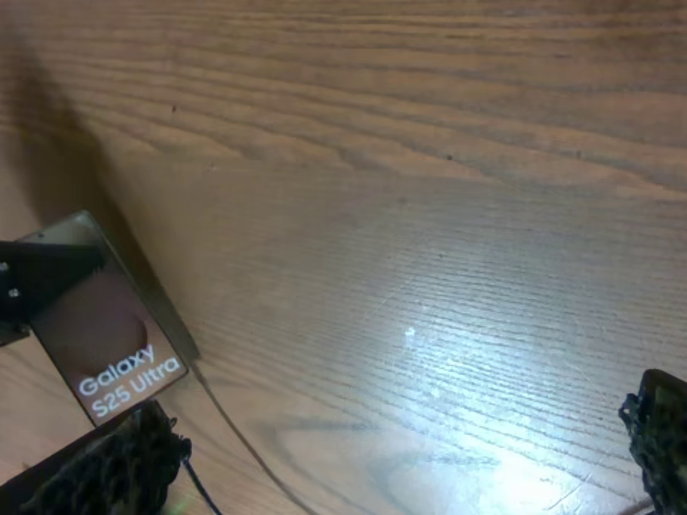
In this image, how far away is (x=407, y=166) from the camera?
11.40 inches

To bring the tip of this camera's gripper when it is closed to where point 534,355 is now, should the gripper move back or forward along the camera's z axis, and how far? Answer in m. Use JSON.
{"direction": "forward", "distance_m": 0.178}

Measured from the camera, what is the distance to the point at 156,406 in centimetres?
9.8

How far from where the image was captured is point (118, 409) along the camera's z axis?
37.9 cm

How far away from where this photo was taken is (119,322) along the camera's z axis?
1.285 feet

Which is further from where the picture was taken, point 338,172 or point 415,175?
point 338,172

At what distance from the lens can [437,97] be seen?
0.897ft

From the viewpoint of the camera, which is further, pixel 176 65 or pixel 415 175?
pixel 176 65

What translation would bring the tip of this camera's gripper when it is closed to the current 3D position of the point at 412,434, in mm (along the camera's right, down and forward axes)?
(41, 89, 227)

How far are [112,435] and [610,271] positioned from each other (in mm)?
248

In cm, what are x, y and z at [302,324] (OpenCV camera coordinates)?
(-2.9, 4.9, 34.9)

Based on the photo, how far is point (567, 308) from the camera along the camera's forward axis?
0.848ft

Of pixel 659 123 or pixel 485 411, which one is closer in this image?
pixel 659 123

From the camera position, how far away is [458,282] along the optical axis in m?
0.287

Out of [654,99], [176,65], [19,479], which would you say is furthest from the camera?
[176,65]

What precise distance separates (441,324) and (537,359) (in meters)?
0.062

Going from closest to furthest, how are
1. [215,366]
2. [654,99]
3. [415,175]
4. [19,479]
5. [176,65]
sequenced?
[19,479] < [654,99] < [415,175] < [176,65] < [215,366]

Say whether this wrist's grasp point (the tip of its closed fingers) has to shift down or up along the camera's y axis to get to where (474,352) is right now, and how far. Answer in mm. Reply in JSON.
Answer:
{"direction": "down", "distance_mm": 26}

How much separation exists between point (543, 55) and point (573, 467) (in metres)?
0.243

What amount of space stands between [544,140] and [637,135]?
0.046 metres

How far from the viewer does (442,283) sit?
11.50 inches

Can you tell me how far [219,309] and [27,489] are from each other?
0.323m

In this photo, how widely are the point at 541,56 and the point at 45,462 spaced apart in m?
0.267

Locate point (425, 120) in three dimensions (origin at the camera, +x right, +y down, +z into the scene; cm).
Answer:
(5.1, -8.3, 27.9)

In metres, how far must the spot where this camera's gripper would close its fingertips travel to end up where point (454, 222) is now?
0.204

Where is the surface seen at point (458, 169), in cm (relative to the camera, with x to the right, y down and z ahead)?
(7.0, -5.3, 27.5)

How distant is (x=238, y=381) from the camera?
0.391 meters
